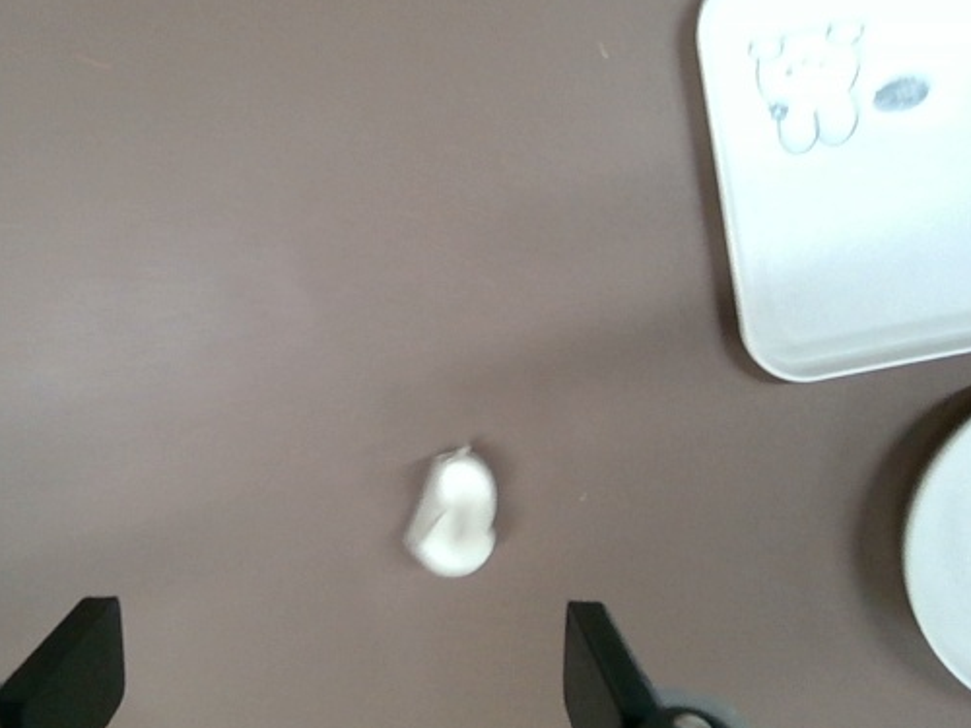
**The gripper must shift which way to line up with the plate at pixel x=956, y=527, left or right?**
right

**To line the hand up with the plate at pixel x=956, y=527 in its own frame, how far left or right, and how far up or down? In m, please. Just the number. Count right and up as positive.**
0.328, -0.053

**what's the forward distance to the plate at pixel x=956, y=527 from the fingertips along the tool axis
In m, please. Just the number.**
0.252

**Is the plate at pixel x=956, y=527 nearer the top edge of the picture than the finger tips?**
yes

